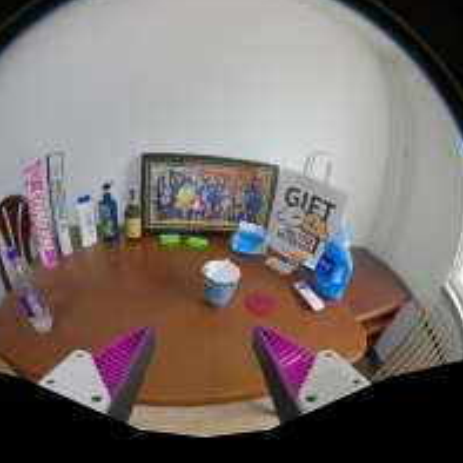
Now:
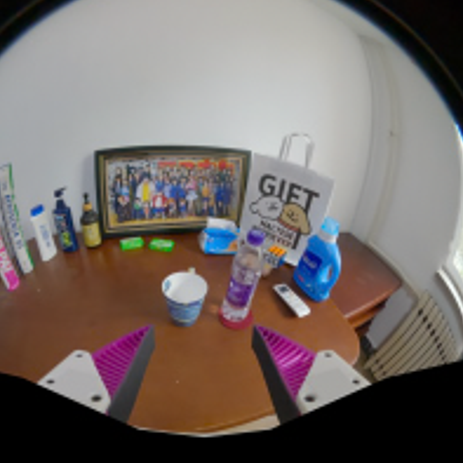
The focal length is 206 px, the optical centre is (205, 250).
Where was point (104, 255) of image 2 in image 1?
[143, 247]
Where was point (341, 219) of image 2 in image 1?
[358, 234]
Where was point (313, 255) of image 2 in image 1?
[329, 257]
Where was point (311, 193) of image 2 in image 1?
[329, 205]
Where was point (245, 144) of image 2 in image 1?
[274, 159]
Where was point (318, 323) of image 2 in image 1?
[330, 318]
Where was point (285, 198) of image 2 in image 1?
[307, 208]
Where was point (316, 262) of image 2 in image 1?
[331, 264]
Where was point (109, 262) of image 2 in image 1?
[149, 252]
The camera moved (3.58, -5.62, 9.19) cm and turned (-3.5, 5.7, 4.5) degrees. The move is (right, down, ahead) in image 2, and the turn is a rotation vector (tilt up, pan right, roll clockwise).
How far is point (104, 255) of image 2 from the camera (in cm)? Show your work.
Match in image 1: (143, 247)
Lens distortion: too large to triangulate
Estimated depth ~ 66.0 cm
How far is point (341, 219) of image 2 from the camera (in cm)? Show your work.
Match in image 1: (358, 234)
Lens distortion: too large to triangulate
Estimated depth ~ 120.2 cm
